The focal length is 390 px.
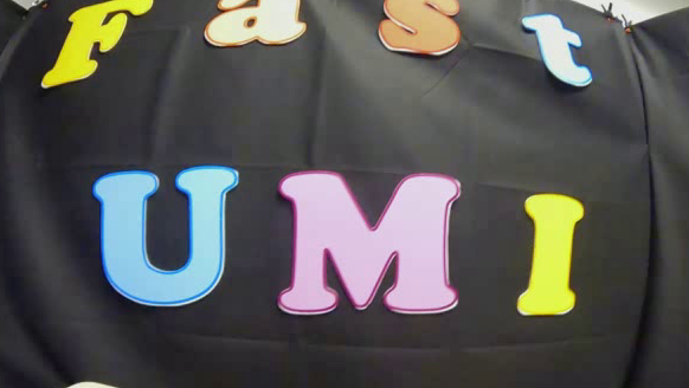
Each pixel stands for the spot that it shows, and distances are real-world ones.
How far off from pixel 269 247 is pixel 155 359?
363mm

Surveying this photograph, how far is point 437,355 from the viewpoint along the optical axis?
68.8cm

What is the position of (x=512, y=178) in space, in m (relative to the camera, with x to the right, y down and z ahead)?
(0.353, -0.050, 0.776)

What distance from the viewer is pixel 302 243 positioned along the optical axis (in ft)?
2.375

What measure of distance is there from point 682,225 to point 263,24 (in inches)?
45.89

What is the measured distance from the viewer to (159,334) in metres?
0.672

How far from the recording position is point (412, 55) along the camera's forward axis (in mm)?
819

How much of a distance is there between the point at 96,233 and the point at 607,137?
122.1cm

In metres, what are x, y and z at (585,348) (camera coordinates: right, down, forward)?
(0.562, 0.388, 0.706)

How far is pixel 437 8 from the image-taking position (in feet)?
2.789

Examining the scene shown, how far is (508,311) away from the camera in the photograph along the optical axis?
0.715 m

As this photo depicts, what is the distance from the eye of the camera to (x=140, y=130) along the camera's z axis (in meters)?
0.754

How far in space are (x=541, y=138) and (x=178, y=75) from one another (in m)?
0.826

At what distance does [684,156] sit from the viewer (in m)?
0.739

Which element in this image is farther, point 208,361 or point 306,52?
point 306,52

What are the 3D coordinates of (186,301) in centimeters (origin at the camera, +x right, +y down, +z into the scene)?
(-31.5, 22.6, 68.9)

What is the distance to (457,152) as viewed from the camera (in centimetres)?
77.9

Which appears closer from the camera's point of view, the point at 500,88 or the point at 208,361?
the point at 208,361

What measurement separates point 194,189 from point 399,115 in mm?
444

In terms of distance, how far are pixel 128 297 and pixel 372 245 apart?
51.6cm
